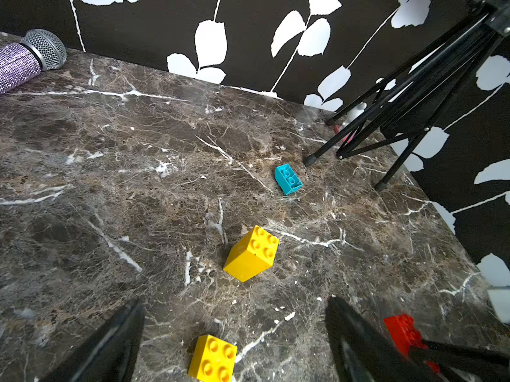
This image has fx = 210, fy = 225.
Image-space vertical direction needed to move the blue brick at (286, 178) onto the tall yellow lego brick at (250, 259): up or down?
down
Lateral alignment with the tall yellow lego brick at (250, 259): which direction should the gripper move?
right
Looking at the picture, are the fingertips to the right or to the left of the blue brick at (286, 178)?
left
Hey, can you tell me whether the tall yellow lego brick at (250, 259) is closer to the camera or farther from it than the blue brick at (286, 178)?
closer
